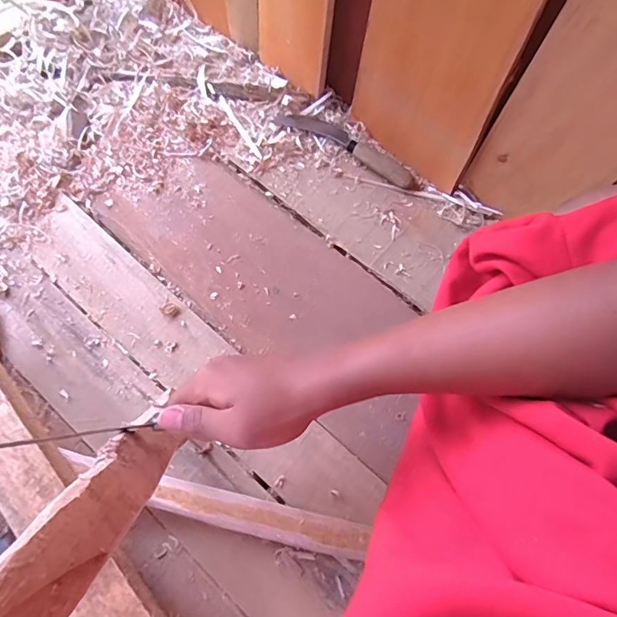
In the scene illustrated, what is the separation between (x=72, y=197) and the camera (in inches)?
23.14

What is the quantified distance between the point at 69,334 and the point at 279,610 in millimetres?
365

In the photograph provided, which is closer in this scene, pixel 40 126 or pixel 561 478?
pixel 561 478

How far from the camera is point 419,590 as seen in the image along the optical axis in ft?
0.927

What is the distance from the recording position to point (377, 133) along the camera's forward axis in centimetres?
61.9

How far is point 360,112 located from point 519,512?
50.9cm

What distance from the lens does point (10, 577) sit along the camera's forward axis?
0.560ft

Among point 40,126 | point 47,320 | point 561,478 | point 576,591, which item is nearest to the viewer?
point 576,591

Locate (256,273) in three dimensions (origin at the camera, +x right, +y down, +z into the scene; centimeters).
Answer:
(-6.4, -4.3, 56.8)

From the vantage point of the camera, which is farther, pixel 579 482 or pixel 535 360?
pixel 535 360

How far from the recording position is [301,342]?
54.0 cm

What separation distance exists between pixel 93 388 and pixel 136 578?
205mm

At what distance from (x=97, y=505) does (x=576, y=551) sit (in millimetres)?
281

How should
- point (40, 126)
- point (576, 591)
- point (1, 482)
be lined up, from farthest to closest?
point (40, 126), point (1, 482), point (576, 591)

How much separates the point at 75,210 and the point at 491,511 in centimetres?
56.0

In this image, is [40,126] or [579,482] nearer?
[579,482]

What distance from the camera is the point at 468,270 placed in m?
0.428

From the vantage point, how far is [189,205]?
1.963ft

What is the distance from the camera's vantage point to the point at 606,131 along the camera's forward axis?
42.5 centimetres

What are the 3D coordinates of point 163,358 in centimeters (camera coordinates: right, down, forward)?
(-16.3, 5.6, 52.4)

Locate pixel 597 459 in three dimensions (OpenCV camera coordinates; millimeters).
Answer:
(186, 97, 301)

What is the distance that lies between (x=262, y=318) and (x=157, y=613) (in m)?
0.298

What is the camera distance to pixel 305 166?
0.618 meters
